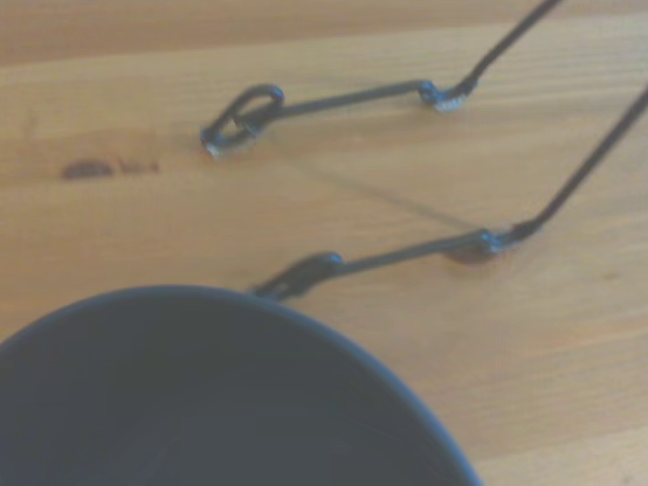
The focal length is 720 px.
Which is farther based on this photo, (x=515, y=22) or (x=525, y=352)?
(x=515, y=22)

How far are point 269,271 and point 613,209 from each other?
15.9 cm

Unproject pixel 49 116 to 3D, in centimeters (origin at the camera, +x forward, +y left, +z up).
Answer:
(29.6, 11.1, 5.2)

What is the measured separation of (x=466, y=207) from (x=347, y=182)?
53 mm

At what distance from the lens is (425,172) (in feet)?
1.036

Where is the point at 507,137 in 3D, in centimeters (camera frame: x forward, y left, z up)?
(32.9, -8.3, 4.8)

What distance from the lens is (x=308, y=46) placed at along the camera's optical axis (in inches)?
12.95

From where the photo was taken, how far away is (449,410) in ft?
0.921

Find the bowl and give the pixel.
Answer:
(191,424)

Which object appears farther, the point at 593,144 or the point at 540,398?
the point at 593,144

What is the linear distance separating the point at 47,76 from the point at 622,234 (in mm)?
256

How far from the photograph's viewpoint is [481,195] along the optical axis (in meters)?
0.316

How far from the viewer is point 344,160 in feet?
1.021

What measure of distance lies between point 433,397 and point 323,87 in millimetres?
144

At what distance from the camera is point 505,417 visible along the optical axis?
0.283 m

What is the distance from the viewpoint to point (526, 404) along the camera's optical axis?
286 mm

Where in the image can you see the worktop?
(97, 97)

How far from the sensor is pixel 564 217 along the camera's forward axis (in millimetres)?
319
